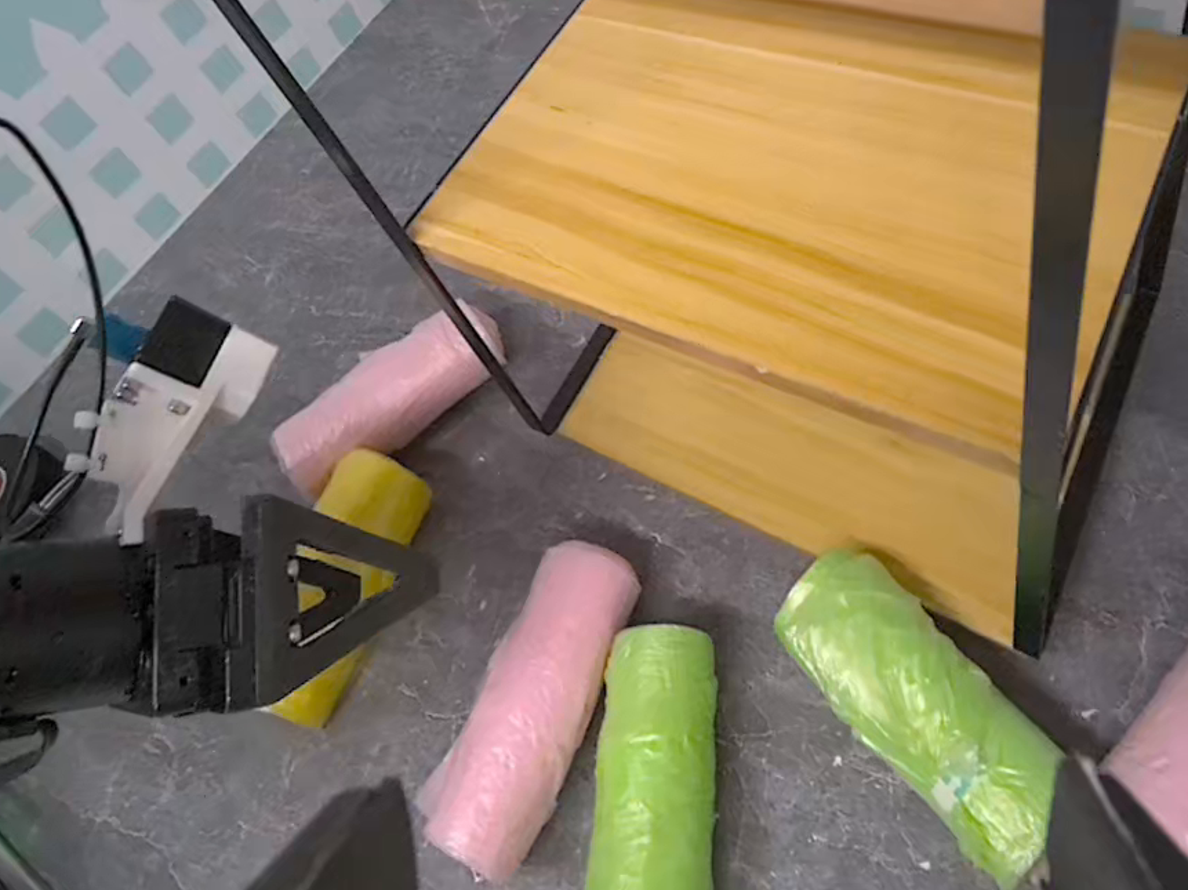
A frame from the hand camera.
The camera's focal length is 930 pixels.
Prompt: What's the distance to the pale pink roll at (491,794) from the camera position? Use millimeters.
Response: 404

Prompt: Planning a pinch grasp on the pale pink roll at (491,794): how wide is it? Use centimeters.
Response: 5.1

